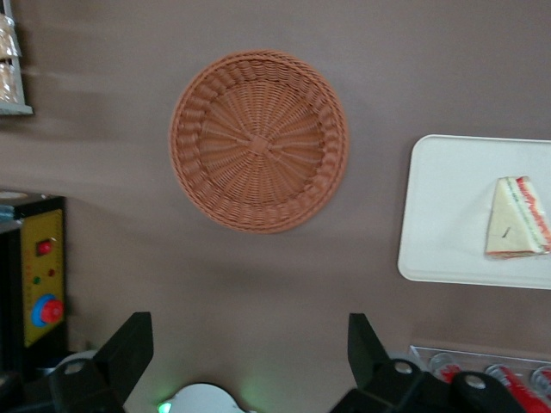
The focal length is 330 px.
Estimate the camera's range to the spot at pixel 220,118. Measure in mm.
580 mm
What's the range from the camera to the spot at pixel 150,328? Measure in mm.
149 mm
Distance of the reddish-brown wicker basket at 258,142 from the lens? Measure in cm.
58.4 cm
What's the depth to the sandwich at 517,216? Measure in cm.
58.5 cm
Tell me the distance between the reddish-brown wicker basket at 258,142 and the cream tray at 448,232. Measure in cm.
37.9 cm
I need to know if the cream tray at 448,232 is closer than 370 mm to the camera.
no
